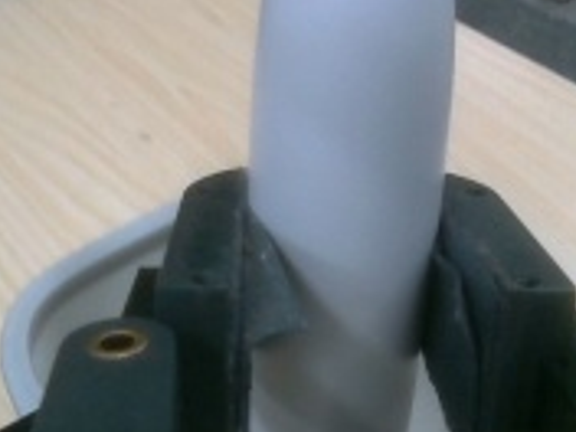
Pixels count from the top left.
Q1. What's the length of the vector from the white handle at pixel x=348, y=145 to pixel x=463, y=312? Answer in cm.
A1. ~2.4 cm

Q2. What's the length of the vector from pixel x=410, y=191 to pixel x=440, y=279? Answer in cm.
A2. ~1.2 cm

Q3. What's the length of the vector from pixel x=417, y=188 to pixel x=384, y=201? Answer in cm.
A3. ~0.5 cm

Q4. What's the length of the vector from pixel x=80, y=348 to pixel x=482, y=152? Answer in cm.
A4. ~30.9 cm

Q5. Compute the depth of the white handle at pixel x=348, y=145 in camera coordinates. Answer in cm.
A5. ~8.2 cm

